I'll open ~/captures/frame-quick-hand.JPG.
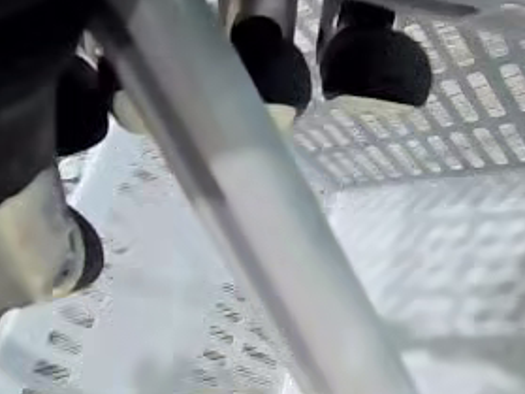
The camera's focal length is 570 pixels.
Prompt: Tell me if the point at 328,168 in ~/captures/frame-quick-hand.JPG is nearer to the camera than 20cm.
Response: No

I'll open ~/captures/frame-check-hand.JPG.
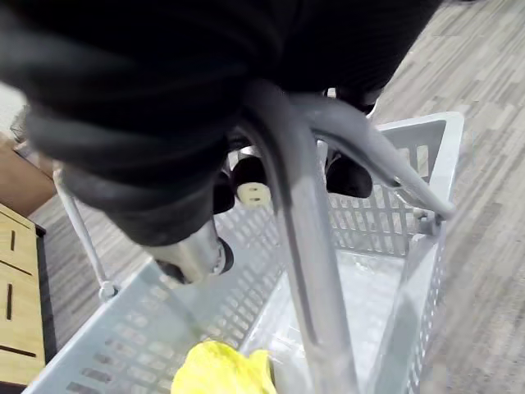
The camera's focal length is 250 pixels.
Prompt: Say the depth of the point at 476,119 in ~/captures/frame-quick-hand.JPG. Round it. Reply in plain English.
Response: Judging by eye, the point at 476,119 in ~/captures/frame-quick-hand.JPG is 37cm from the camera.

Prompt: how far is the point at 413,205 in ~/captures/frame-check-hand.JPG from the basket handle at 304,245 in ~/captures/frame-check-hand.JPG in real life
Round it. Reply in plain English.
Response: Between the basket handle at 304,245 in ~/captures/frame-check-hand.JPG and the point at 413,205 in ~/captures/frame-check-hand.JPG, the distance is 12cm.

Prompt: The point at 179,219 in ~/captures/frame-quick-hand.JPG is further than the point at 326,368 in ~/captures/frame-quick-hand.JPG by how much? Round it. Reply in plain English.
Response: How much farther the point at 179,219 in ~/captures/frame-quick-hand.JPG is than the point at 326,368 in ~/captures/frame-quick-hand.JPG from the camera: 26cm.

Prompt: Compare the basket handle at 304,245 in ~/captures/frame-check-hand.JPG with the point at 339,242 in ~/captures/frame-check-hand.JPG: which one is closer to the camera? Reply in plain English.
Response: Between the basket handle at 304,245 in ~/captures/frame-check-hand.JPG and the point at 339,242 in ~/captures/frame-check-hand.JPG, the one closer to the camera is the basket handle at 304,245 in ~/captures/frame-check-hand.JPG.

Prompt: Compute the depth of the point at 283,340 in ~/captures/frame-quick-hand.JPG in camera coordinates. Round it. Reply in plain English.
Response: The distance from the camera to the point at 283,340 in ~/captures/frame-quick-hand.JPG is 9cm.

